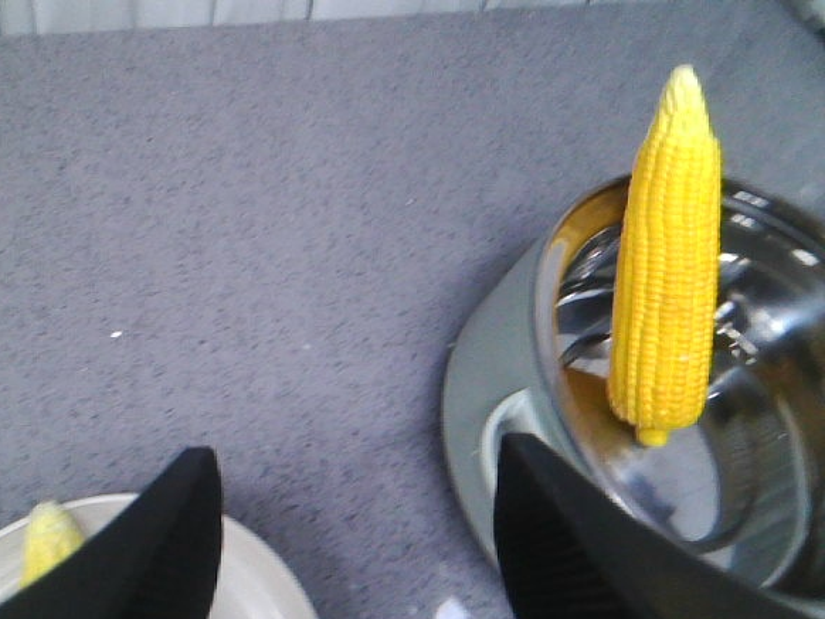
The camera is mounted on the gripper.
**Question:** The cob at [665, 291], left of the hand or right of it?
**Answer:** right

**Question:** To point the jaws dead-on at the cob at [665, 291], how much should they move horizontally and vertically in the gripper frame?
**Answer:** right 15.0 centimeters, then down 4.4 centimeters

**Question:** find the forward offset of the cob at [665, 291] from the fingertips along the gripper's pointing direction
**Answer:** 21.2 centimeters

